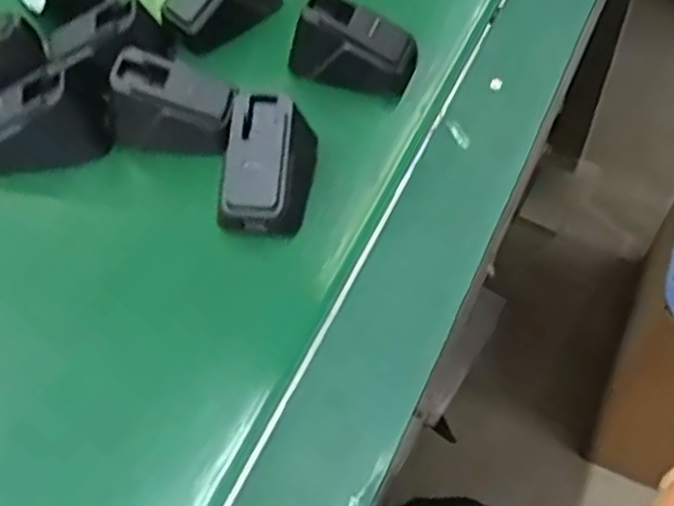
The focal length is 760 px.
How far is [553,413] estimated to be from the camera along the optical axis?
1.069m

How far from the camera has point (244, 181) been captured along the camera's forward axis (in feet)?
1.199

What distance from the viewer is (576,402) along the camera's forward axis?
1.080 meters

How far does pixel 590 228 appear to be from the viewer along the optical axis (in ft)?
3.867

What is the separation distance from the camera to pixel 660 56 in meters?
1.234

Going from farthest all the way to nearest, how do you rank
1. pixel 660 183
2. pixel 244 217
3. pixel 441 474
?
pixel 660 183 → pixel 441 474 → pixel 244 217

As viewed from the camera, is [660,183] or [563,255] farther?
[660,183]

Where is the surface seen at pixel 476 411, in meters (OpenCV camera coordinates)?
(0.193, 0.219, 1.046)

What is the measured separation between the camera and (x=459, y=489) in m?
1.000

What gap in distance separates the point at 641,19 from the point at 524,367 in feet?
1.986

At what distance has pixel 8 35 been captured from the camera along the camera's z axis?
415 mm

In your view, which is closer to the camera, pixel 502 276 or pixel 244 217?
pixel 244 217

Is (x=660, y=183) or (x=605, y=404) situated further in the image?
(x=660, y=183)

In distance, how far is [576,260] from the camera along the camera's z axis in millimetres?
1182

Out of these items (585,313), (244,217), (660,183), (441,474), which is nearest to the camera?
(244,217)

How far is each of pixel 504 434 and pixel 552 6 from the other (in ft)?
2.242

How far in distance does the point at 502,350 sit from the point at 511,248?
0.554 feet

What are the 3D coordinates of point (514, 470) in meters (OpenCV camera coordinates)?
(0.237, 0.290, 1.009)

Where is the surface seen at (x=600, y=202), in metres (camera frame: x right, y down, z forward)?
(0.413, -0.079, 1.176)

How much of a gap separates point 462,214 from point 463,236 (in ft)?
0.058

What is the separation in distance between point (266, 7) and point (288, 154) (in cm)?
14.1

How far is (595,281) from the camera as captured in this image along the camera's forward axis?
1.159 meters

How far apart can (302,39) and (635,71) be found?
103.6 cm
